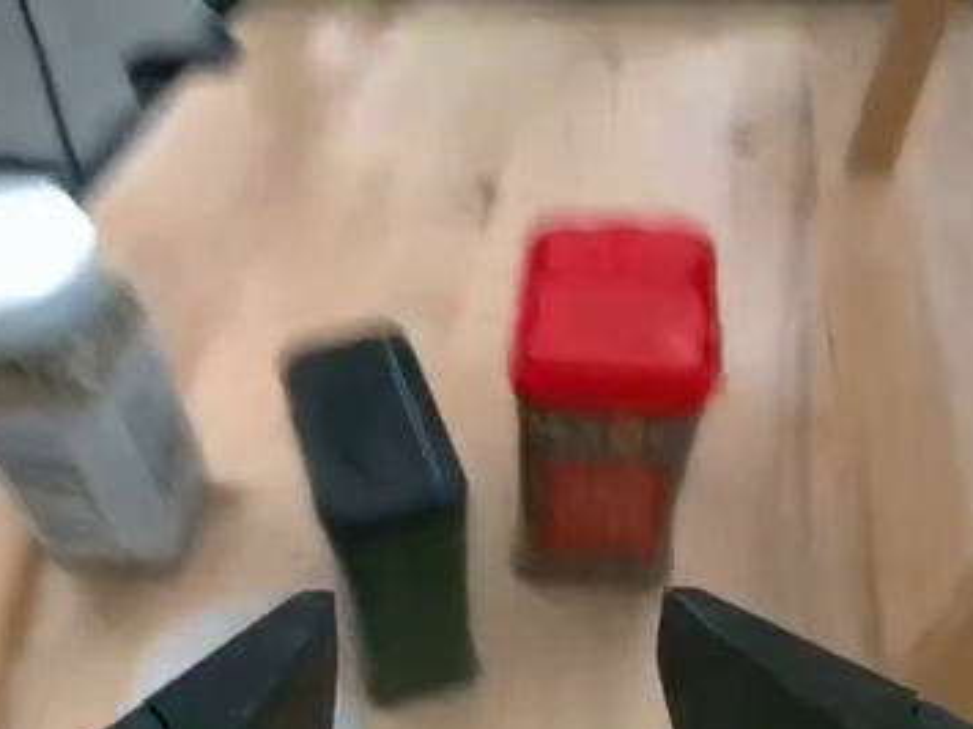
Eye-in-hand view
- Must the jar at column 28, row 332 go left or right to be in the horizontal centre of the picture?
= right
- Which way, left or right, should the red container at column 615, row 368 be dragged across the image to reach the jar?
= left
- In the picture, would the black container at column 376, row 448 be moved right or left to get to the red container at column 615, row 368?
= right
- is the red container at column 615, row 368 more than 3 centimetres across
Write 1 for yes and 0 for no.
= 1
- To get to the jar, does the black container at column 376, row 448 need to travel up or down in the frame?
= up
